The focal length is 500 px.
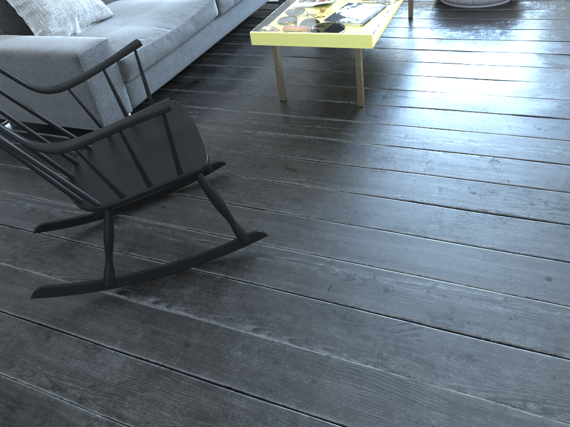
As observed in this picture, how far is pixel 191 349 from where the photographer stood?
1506mm

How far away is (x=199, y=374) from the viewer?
1.44 meters

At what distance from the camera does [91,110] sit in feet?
7.73

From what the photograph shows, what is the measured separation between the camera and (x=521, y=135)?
209cm

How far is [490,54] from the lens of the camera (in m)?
2.71

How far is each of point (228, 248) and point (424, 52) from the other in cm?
181

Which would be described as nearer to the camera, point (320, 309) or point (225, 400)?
point (225, 400)

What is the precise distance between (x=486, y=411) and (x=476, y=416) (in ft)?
0.09

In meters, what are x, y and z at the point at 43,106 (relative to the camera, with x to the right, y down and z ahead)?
(-1.21, -0.54, 2.48)

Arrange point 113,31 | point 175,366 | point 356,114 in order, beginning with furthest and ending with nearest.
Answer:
point 113,31 → point 356,114 → point 175,366

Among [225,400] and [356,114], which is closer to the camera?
[225,400]

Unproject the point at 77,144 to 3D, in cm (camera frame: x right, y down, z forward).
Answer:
(-56, -18, 134)

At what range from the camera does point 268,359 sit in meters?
1.45

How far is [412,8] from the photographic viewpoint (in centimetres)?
324

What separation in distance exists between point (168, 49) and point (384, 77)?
1192 millimetres

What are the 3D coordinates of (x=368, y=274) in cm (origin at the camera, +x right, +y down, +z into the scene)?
(26, 19, 163)

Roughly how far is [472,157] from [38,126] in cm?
225

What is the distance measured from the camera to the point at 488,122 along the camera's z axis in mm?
2195

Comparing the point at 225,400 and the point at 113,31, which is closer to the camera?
the point at 225,400

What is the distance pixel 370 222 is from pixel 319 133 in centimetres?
66

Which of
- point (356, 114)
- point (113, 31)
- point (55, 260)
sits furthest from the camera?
point (113, 31)

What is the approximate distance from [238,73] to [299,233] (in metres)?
1.49

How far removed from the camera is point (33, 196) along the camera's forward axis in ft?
7.29
